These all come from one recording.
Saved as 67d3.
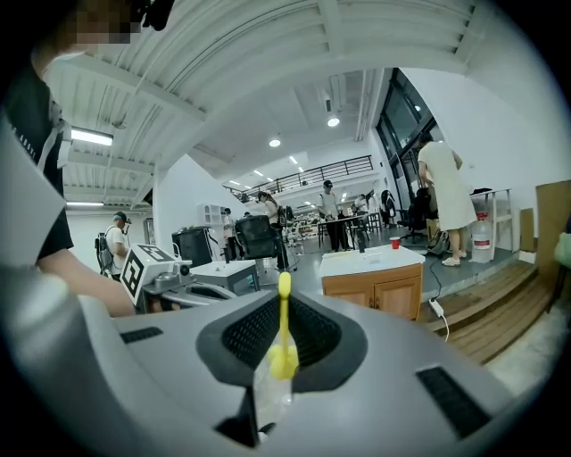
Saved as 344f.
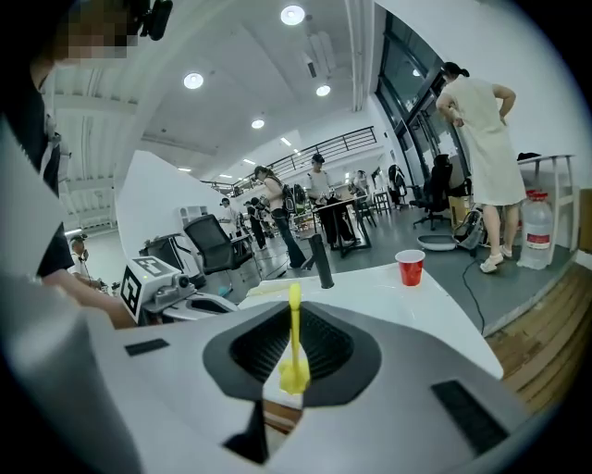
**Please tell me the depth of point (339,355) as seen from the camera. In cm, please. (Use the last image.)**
6 cm

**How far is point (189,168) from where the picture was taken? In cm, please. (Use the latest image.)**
554 cm

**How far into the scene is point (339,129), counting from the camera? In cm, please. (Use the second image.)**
521 cm

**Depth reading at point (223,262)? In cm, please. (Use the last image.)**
136 cm

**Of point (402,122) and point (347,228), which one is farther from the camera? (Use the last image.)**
point (402,122)

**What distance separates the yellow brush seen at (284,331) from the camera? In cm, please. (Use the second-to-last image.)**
10 cm

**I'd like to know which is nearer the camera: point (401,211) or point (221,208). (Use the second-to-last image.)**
point (401,211)

